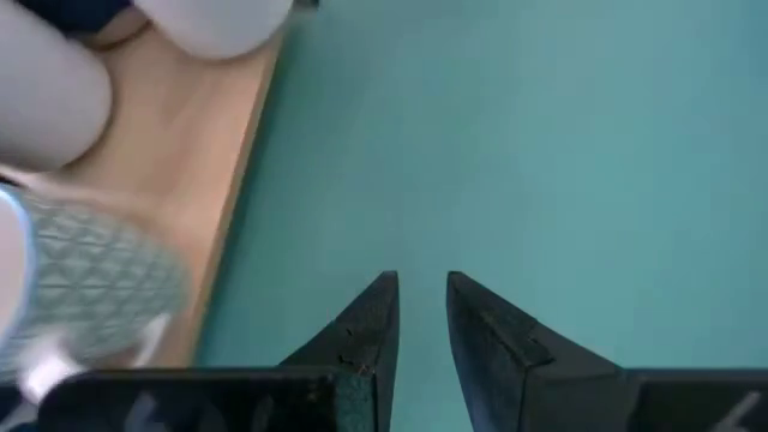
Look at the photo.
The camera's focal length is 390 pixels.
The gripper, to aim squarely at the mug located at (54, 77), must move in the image up.
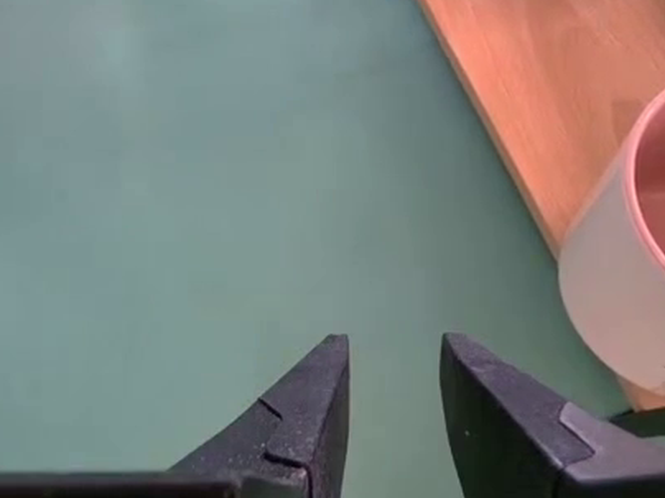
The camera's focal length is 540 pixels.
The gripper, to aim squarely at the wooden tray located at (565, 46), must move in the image up.
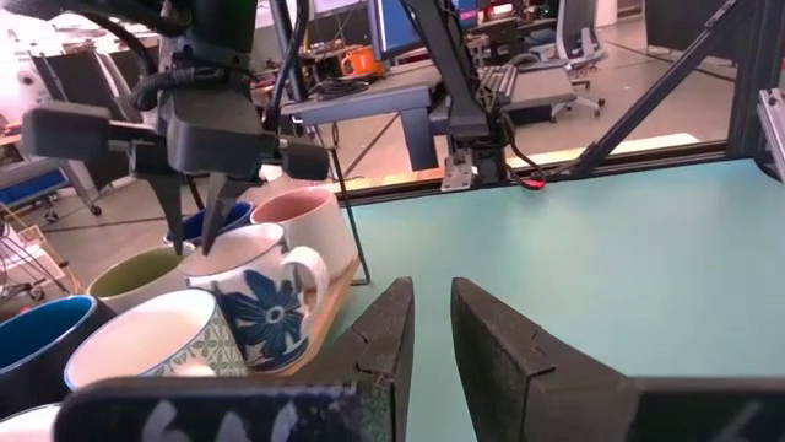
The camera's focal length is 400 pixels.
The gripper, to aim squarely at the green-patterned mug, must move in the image down.
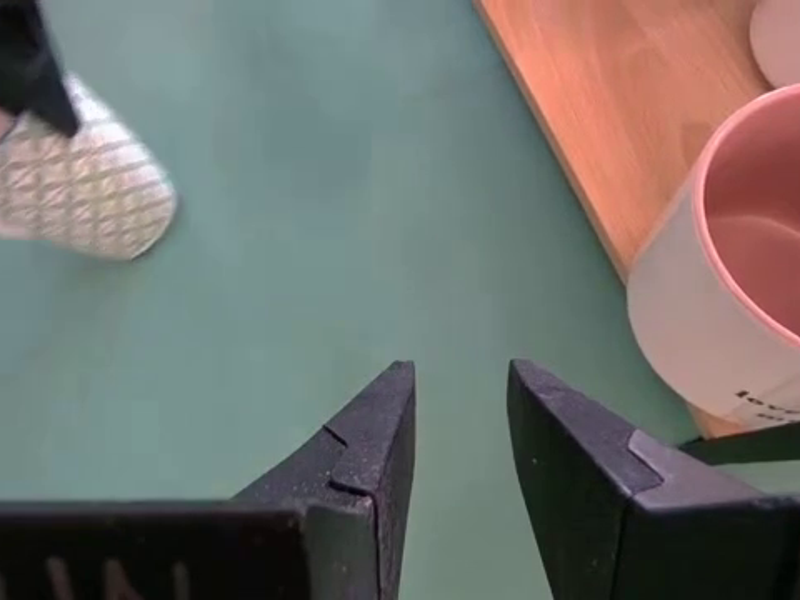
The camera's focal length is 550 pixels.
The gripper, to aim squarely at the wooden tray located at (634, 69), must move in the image up.
